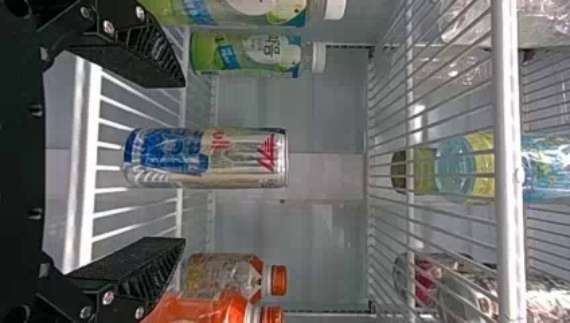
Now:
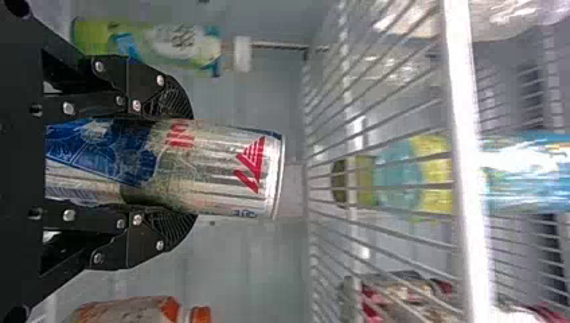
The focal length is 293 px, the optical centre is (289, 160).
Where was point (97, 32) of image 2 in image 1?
[207, 45]
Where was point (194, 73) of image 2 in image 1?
[278, 75]
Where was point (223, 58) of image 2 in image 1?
[303, 62]
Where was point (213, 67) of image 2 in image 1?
[294, 70]
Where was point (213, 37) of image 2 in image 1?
[295, 45]
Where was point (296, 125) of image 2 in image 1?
[361, 118]
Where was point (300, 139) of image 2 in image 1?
[364, 131]
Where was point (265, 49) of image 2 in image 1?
[335, 48]
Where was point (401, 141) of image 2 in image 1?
[459, 137]
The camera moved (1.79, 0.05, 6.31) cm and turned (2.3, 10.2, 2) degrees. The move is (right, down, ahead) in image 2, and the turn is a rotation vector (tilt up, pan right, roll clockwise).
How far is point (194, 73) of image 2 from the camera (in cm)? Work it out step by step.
In image 1: (278, 75)
Lens distortion: small
Without the rotation = (278, 75) rotated by (-2.3, -10.2, -2) degrees = (222, 87)
Disparity in x = 222 − 194 = 28 px
Pixels from centre = 222 − 289 = -67 px
Depth = (focal length × move right − pixels from centre × move ahead) ÷ disparity = (293 × 1.79 − (-67) × 6.31) ÷ 28 = (524.47 − (-422.77)) ÷ 28 = 947.24 ÷ 28 = 33.8 cm
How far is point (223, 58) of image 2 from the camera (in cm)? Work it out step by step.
In image 1: (303, 62)
Lens distortion: small
Without the rotation = (303, 62) rotated by (-2.3, -10.2, -2) degrees = (248, 75)
Disparity in x = 248 − 223 = 25 px
Pixels from centre = 248 − 289 = -41 px
Depth = (focal length × move right − pixels from centre × move ahead) ÷ disparity = (293 × 1.79 − (-41) × 6.31) ÷ 25 = (524.47 − (-258.71)) ÷ 25 = 783.18 ÷ 25 = 31.3 cm
